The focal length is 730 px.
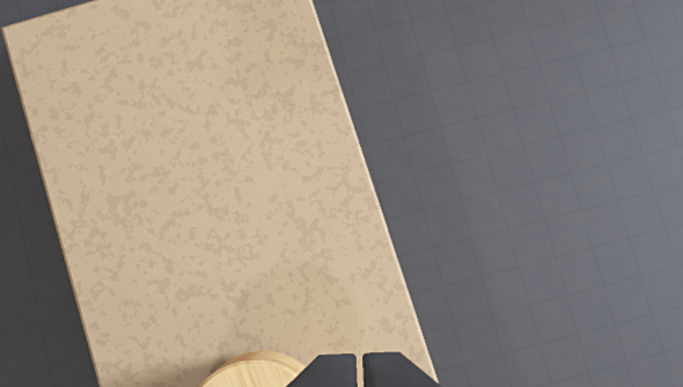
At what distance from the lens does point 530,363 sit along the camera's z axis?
22.0cm

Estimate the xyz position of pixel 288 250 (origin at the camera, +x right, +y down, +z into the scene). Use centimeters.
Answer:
(-1.3, 1.4, 18.0)

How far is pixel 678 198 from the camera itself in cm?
22.7

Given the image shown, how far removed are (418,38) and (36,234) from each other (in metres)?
0.132

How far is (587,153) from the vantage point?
22.8 centimetres

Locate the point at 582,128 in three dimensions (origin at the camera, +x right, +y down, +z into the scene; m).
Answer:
(0.076, -0.021, 0.229)

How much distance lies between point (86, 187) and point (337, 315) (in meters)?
0.070

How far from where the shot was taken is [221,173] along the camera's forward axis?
0.182m

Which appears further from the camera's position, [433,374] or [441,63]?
[441,63]

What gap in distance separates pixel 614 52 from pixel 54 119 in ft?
0.553

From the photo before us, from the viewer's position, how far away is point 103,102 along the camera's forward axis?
18.4 cm

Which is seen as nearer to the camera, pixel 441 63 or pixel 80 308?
pixel 80 308

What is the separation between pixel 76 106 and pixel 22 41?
0.022 metres

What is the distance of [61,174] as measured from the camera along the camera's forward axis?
0.596 ft

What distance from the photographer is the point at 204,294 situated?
7.04 inches

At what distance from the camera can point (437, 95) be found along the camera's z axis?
229mm
